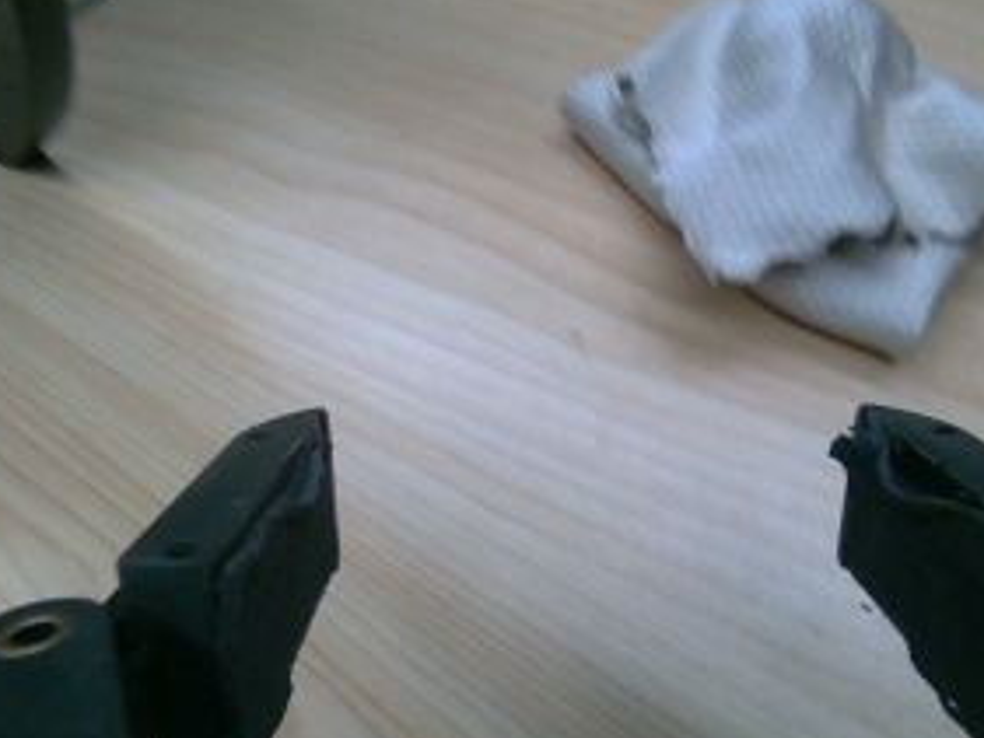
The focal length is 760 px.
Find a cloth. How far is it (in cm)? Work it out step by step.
Location: (814, 152)
Edge pixels: (671, 30), (959, 264)
Size in pixels = sqrt((959 - 671)^2 + (264 - 30)^2) = 371 px
Physical size: about 8.6 cm
Distance = focal length * physical size / size in pixels = 760 * 8.6 / 371 = 17.6 cm
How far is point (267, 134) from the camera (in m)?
0.22
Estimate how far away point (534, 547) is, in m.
0.15
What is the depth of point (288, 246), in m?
0.20
